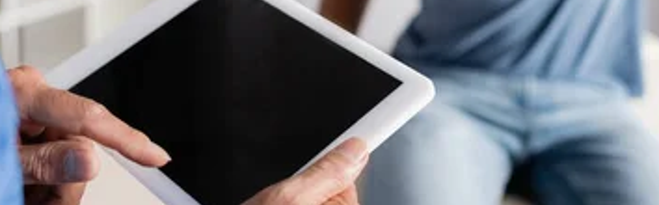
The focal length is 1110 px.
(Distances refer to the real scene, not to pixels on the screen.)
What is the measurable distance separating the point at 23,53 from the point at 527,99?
533 mm

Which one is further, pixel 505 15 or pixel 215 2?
pixel 505 15

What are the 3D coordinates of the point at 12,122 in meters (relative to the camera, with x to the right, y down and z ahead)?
(-0.11, 0.01, 0.40)

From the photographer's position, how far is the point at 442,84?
1.05 metres

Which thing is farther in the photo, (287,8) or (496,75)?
(496,75)

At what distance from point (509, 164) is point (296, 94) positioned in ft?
1.05

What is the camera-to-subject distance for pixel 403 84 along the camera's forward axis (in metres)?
0.72

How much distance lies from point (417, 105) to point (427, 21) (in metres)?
0.38

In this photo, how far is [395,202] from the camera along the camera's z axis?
0.94 metres

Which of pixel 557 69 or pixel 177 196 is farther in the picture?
pixel 557 69

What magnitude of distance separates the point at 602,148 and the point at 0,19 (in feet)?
1.96

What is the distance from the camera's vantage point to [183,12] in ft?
2.74

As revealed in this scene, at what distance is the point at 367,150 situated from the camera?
0.65 m

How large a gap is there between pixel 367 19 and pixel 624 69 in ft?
1.16

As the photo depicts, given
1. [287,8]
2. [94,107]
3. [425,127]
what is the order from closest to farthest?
[94,107]
[287,8]
[425,127]

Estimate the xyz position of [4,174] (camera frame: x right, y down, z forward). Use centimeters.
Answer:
(-11, 2, 39)

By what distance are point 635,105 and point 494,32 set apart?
0.30 m

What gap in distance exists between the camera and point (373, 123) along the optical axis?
0.70 meters

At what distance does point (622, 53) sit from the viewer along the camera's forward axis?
1.11 meters

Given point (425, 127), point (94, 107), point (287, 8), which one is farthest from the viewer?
point (425, 127)

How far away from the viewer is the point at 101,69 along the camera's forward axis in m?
0.81

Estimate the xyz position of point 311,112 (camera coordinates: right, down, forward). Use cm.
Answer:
(-1, 1, 76)

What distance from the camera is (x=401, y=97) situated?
71cm
